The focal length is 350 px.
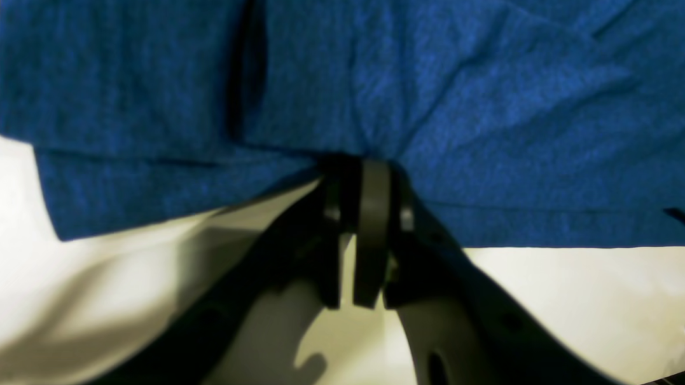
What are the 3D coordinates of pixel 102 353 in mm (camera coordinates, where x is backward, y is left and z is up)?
(-99, 67, -45)

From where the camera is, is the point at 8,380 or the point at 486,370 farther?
the point at 8,380

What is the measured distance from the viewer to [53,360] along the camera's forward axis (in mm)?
94

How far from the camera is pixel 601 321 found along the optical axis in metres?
0.230

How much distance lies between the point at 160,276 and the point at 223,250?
19mm

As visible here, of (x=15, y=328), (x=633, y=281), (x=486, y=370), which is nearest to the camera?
(x=486, y=370)

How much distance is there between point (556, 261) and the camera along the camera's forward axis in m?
0.183

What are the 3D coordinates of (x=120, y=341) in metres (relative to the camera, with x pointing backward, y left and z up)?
(-0.101, 0.063, -0.043)

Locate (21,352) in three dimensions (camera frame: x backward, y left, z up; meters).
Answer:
(-0.091, 0.082, -0.041)

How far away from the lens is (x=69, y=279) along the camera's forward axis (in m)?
0.094

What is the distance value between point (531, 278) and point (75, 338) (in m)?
0.189

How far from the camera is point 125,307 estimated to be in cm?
10.0

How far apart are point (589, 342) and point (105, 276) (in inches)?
11.15

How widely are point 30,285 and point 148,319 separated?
2.9 cm

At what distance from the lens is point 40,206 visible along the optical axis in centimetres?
8.8

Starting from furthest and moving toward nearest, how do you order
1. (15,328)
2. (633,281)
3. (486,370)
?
(633,281)
(15,328)
(486,370)

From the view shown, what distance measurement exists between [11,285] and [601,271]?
28.3 cm

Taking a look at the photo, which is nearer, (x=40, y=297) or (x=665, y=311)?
(x=40, y=297)

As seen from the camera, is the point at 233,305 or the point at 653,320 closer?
the point at 233,305

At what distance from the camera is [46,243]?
0.090 m

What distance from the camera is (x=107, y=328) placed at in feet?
0.324

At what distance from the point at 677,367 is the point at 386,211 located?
17.75 inches

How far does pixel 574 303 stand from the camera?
8.17 inches
